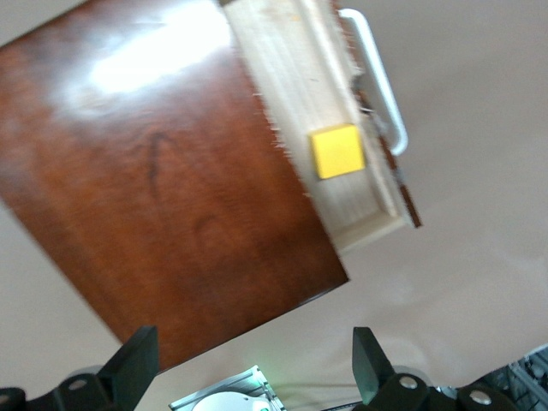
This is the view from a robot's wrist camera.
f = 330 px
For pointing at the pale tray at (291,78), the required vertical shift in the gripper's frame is up.
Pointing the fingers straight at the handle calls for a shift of 120 millimetres to the right and 188 millimetres up.
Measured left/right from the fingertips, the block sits 80 millimetres to the right.
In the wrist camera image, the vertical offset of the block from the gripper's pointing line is 108 millimetres up.
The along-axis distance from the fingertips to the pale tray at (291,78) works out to 231 millimetres.
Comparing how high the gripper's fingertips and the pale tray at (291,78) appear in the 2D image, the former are lower.
